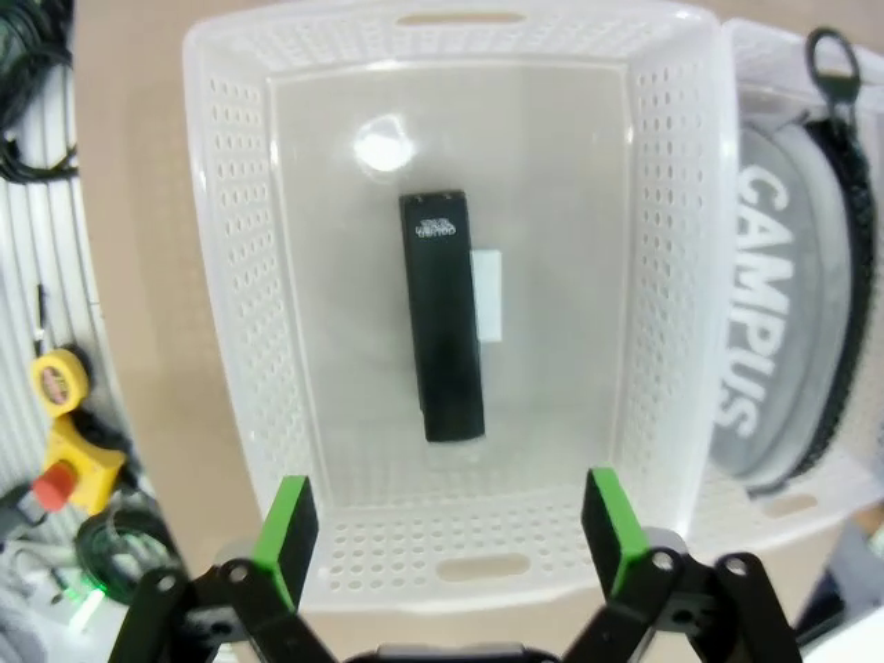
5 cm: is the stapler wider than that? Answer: no
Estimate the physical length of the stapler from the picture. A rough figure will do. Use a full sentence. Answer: End to end, the stapler spans about 11 cm.
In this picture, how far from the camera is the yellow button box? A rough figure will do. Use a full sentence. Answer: The distance from the camera to the yellow button box is 37 cm.
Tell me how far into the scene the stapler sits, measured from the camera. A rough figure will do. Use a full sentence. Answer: The stapler has a depth from the camera of 22 cm.
